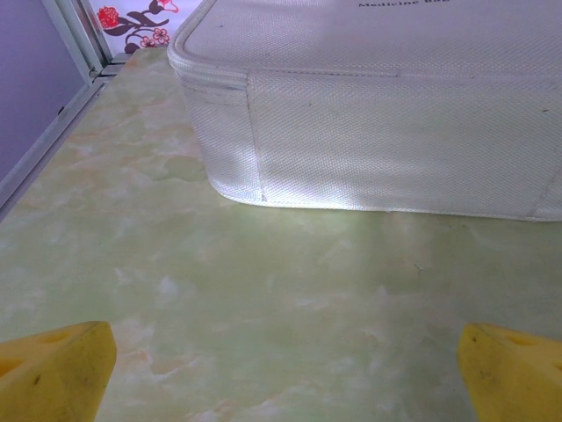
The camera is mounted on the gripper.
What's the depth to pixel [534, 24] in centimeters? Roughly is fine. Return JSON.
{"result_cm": 16}

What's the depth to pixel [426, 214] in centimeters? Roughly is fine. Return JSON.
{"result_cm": 21}

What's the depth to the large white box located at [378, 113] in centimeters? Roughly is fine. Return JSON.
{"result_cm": 16}

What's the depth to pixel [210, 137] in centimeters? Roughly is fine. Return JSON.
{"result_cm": 19}

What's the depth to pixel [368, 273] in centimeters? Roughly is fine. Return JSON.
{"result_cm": 19}

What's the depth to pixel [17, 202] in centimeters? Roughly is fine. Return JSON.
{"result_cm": 26}

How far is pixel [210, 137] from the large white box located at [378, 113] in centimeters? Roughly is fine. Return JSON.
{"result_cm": 9}

